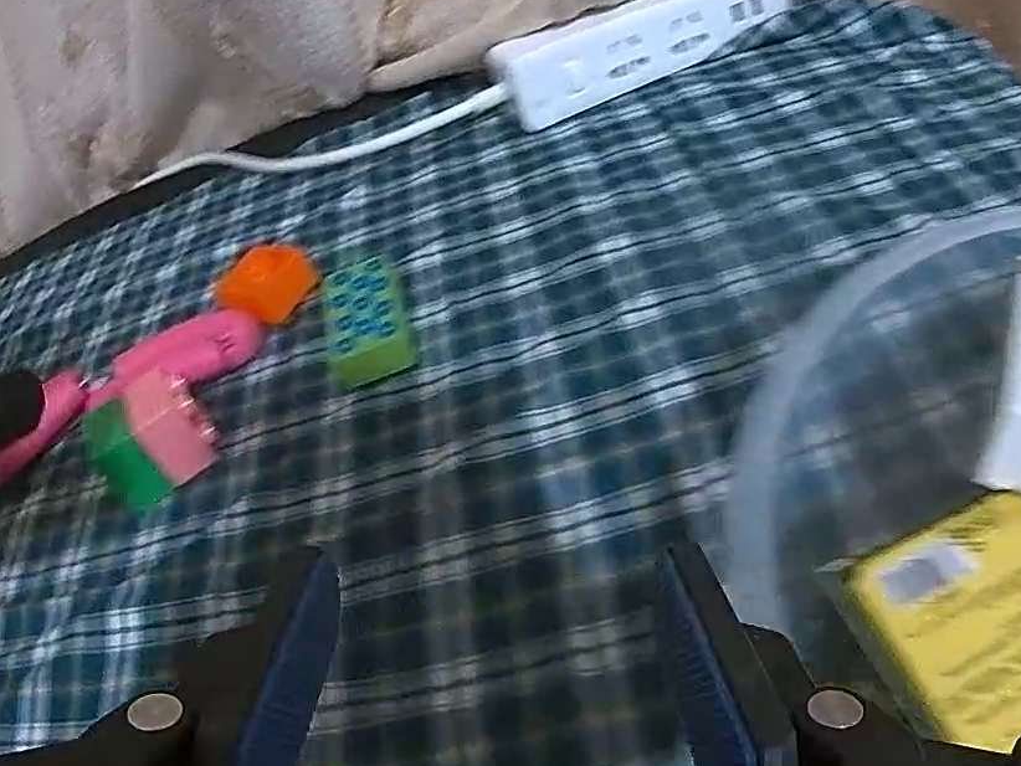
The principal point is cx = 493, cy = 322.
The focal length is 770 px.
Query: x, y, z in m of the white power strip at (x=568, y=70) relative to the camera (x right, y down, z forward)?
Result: (0.035, -0.153, 0.377)
